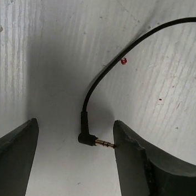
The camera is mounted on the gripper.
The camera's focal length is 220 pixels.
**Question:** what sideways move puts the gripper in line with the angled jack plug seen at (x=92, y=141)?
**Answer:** 1.2 cm to the right.

